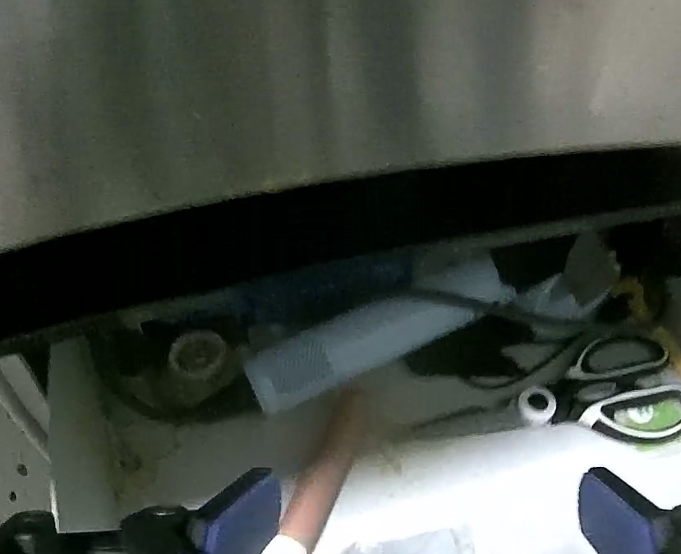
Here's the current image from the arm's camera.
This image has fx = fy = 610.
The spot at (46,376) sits 29 cm from the camera.
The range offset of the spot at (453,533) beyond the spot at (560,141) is 18 cm.
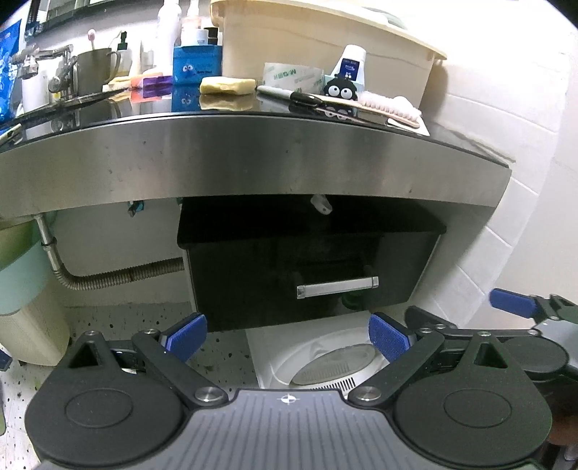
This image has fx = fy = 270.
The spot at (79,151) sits 16 cm from the camera.
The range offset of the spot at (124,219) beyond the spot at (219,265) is 34 cm.
